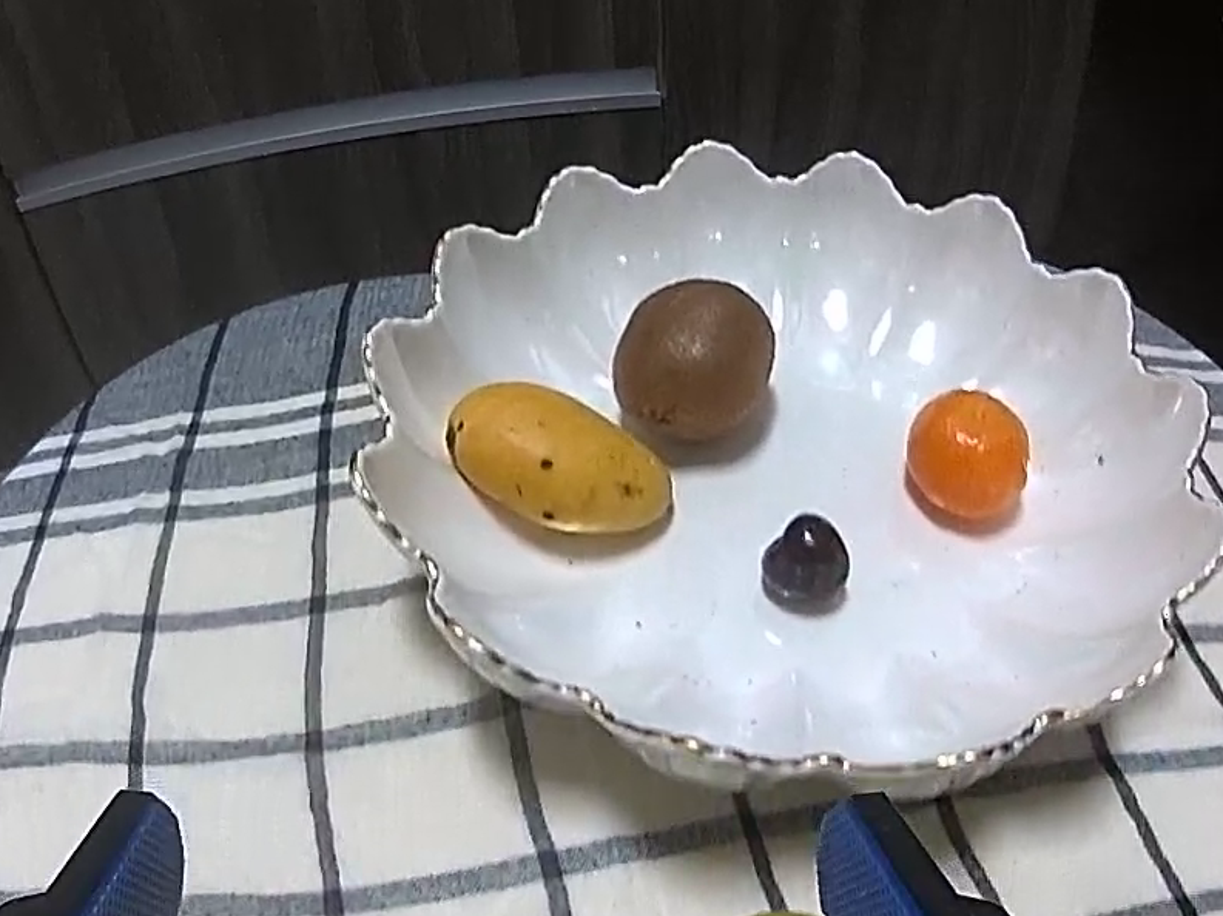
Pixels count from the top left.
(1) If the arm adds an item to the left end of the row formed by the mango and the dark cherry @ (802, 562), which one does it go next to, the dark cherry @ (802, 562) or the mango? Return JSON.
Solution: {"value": "the mango"}
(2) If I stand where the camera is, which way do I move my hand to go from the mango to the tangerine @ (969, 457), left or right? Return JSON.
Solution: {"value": "right"}
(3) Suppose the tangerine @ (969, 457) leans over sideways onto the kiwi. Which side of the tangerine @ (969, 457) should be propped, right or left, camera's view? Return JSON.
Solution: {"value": "left"}
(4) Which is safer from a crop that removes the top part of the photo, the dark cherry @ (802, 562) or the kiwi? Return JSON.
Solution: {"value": "the dark cherry"}
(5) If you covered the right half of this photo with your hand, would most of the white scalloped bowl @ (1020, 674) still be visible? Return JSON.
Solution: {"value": "no"}
